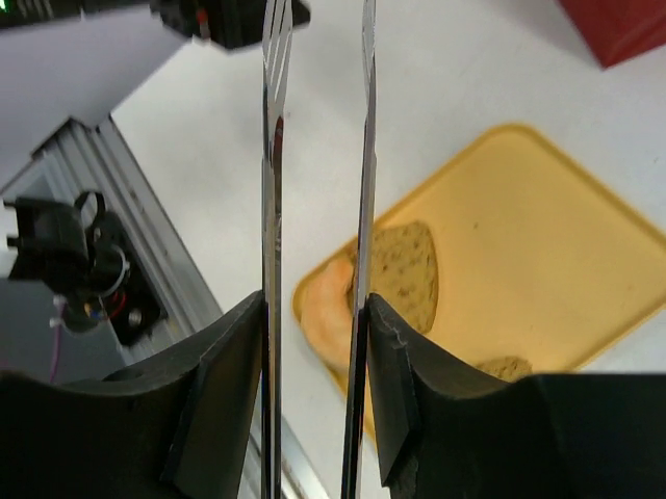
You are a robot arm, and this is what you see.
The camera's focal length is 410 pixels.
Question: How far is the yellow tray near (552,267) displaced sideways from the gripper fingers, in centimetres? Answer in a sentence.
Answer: With respect to the gripper tips, the lateral displacement of the yellow tray near (552,267) is 20.4 centimetres to the right.

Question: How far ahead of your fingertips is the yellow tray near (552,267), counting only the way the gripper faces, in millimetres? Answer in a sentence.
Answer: Looking down the gripper's axis, the fingertips are behind the yellow tray near (552,267) by 143 millimetres.

